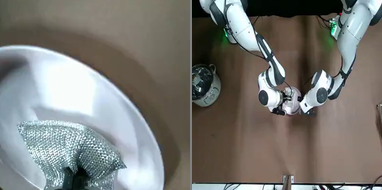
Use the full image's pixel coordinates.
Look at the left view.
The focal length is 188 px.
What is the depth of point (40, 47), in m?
0.13
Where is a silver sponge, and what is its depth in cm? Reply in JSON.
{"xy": [72, 148], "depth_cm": 14.2}
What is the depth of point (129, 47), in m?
0.11
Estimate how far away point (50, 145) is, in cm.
15.0
